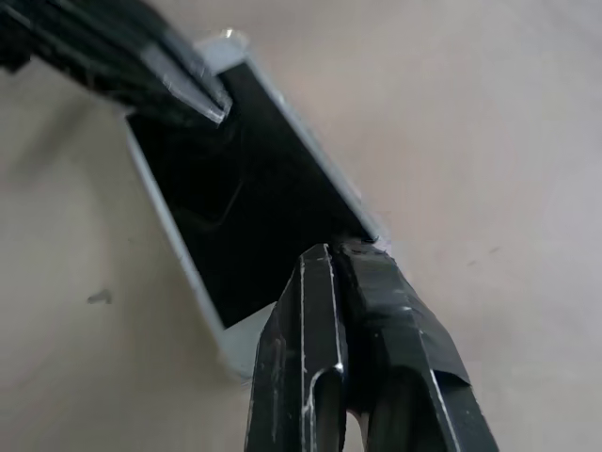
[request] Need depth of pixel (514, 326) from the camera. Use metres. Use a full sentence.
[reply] The z-distance from the camera to pixel (514, 326) is 0.112 m.
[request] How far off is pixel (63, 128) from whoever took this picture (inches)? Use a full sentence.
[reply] Pixel (63, 128) sits 5.8 in from the camera.
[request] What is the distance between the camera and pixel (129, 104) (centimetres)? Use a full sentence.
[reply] In this image, the depth of pixel (129, 104) is roughly 11.9 cm.
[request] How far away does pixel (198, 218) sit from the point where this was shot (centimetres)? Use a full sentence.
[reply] The depth of pixel (198, 218) is 12.4 cm.
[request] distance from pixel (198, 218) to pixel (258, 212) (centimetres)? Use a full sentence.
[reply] Pixel (198, 218) and pixel (258, 212) sit about 2.0 cm from each other.
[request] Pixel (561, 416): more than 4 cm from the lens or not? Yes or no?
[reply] yes
